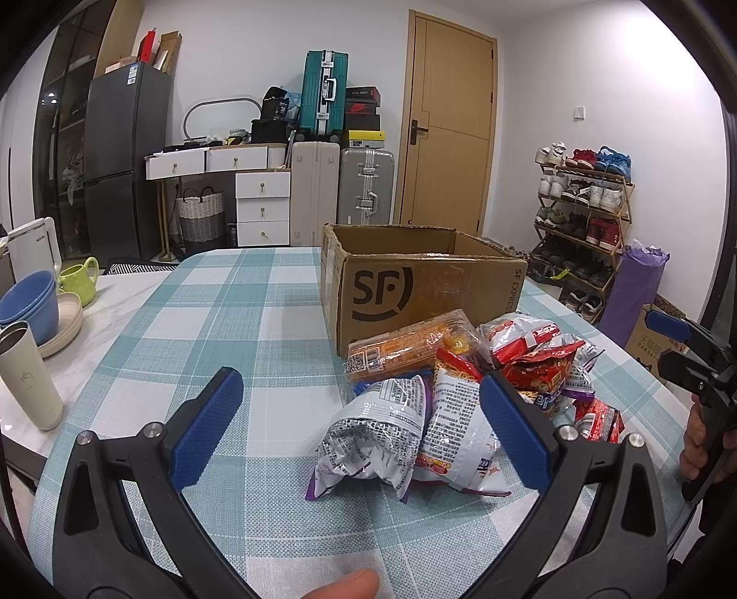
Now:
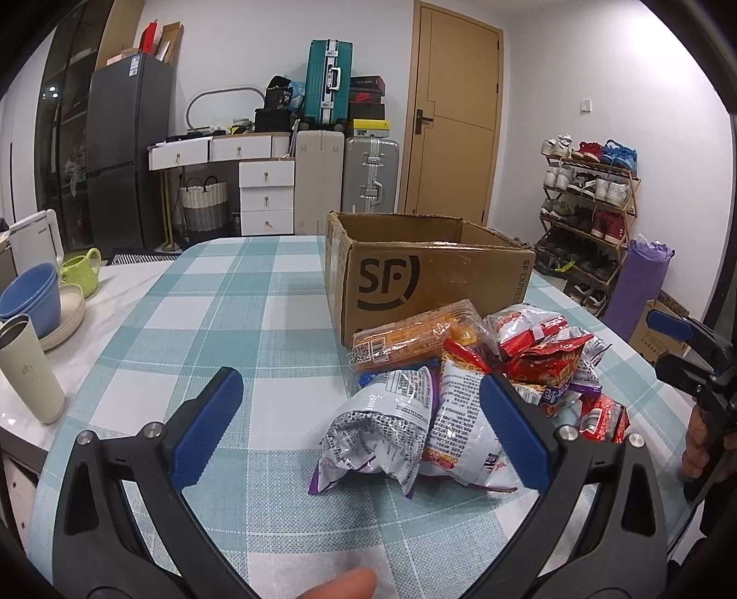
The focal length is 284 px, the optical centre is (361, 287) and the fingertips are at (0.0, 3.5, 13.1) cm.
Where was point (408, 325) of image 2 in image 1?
[402, 334]
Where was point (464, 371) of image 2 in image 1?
[456, 379]
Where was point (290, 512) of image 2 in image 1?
[288, 517]
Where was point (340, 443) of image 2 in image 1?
[336, 450]
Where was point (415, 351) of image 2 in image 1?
[409, 360]
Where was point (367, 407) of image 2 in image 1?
[361, 415]
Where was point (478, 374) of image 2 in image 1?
[470, 382]
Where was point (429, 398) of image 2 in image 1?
[422, 406]
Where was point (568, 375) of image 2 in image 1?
[560, 381]
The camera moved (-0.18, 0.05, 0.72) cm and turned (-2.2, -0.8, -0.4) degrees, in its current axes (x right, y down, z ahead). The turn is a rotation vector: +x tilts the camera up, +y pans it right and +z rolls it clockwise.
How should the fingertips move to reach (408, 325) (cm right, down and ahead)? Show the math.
Same point in image 1: (402, 334)
Lens distortion: small
With the camera's turn undone = (402, 334) rotated by (2.2, 0.8, 0.4) degrees = (406, 323)
Parallax in x = 406 - 408 = -2 px, too small to triangulate
Depth ≈ 29.5 cm
Right of the camera = (x - centre x) · depth / focal length = (408 - 361) · 29.5 / 284 = 4.9 cm
Down from the camera = (y - centre y) · depth / focal length = (325 - 287) · 29.5 / 284 = 3.9 cm
Offset = (right, down, depth) - fingertips = (4.9, 3.9, 29.5) - (0.0, 3.5, 13.1) = (4.9, 0.4, 16.4) cm
If I closed now, would that point be between the fingertips? no
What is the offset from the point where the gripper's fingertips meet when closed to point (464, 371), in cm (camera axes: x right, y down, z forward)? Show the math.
Same point in image 1: (456, 379)
Lens distortion: small
With the camera's turn undone = (456, 379) rotated by (2.2, 0.8, 0.4) degrees = (459, 368)
Parallax in x = 459 - 464 = -5 px, too small to triangulate
Depth ≈ 21.3 cm
Right of the camera ≈ 8.3 cm
Down from the camera ≈ 6.8 cm
Offset = (right, down, depth) - fingertips = (8.3, 6.8, 21.3) - (0.0, 3.5, 13.1) = (8.3, 3.3, 8.2) cm
If I closed now, would that point be between the fingertips? no
